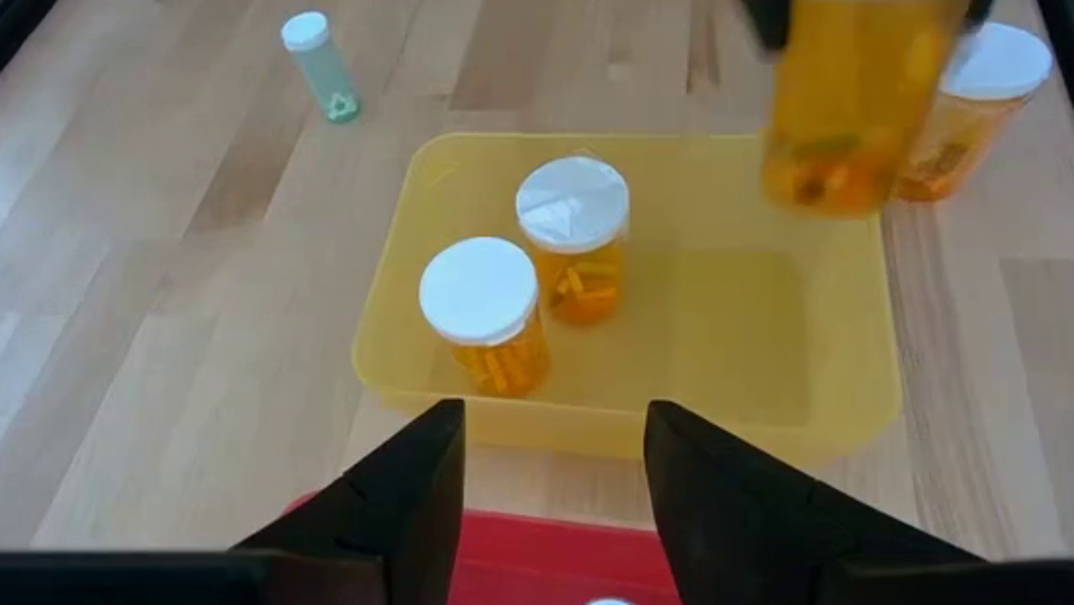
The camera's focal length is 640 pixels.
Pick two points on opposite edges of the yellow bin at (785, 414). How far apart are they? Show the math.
Actual size ~ 18.6 cm
Edge pixels: (374, 279), (889, 306)
Apparent size = sqrt((889 - 374)**2 + (306 - 279)**2) = 516 px
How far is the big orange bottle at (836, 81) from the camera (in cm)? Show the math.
Actual size ~ 3.9 cm
Edge pixels: (774, 70), (932, 98)
Apparent size = sqrt((932 - 774)**2 + (98 - 70)**2) = 160 px
Distance = focal length * actual size / apparent size = 640 * 3.9 / 160 = 15.6 cm
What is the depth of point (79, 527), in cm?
29.4
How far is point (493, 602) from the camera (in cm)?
24.8
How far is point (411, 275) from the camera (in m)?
0.268
